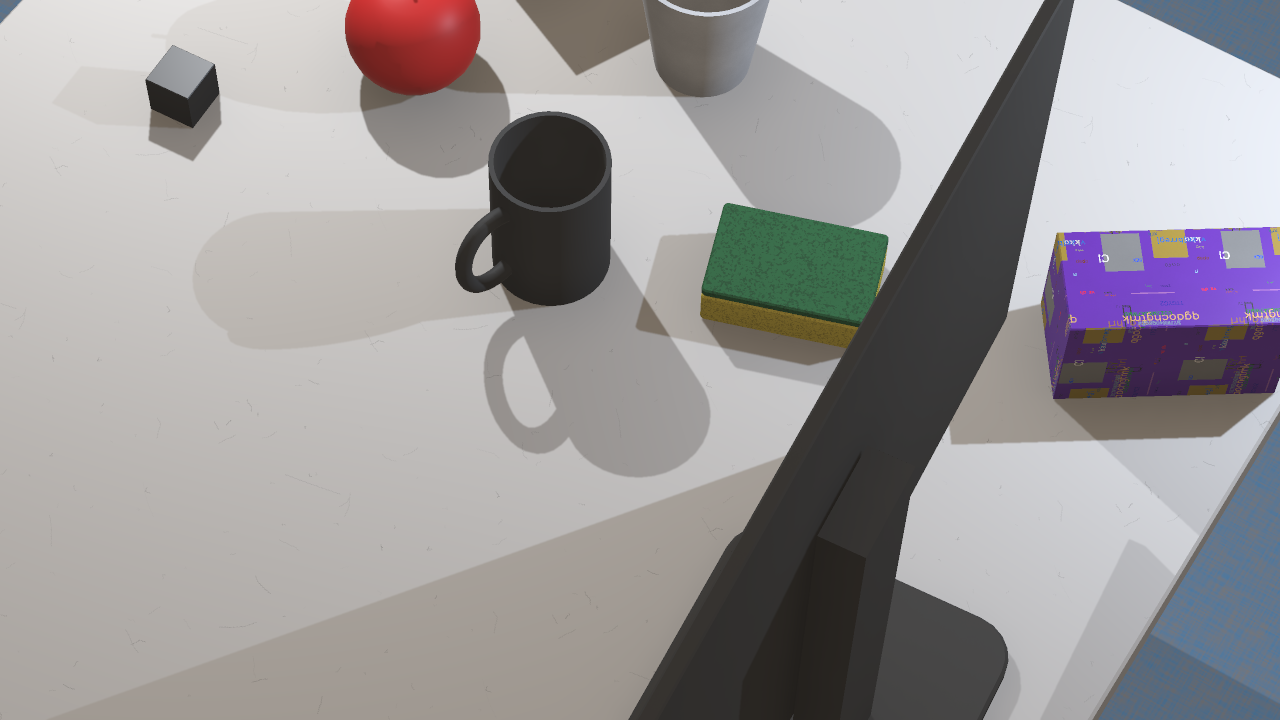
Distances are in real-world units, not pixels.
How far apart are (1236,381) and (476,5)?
508 millimetres

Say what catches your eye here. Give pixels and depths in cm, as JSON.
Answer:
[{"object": "sponge", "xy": [792, 275], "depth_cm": 182.8}, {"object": "box", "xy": [1163, 312], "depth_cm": 176.6}]

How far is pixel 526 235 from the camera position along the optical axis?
179.4 centimetres

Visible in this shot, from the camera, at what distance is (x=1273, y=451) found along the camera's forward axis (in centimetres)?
276.3

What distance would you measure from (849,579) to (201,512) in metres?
0.459

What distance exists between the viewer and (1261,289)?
1776 millimetres

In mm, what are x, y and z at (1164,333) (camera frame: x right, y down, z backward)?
(295, -15, -1767)

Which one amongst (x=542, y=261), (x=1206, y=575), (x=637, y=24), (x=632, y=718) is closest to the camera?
(x=632, y=718)

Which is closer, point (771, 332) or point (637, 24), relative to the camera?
point (771, 332)

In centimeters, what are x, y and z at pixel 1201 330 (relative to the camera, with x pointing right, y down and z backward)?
(31.5, -1.7, -176.6)

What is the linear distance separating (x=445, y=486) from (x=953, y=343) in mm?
333

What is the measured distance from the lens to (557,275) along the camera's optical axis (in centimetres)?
182.5

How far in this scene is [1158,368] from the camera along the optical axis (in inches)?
70.82

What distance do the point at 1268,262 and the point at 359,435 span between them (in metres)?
0.527

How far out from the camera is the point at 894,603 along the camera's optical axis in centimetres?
174.1

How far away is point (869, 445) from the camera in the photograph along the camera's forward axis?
1.497 meters

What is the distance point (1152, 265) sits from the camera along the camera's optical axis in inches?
70.20

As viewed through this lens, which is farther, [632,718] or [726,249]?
[726,249]
